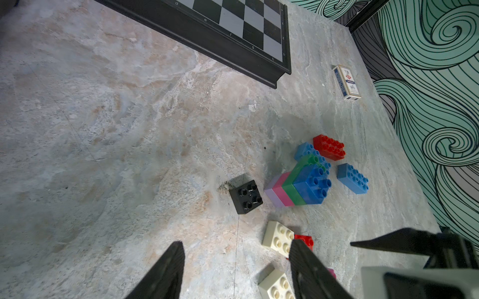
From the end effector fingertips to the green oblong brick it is 17 cm.
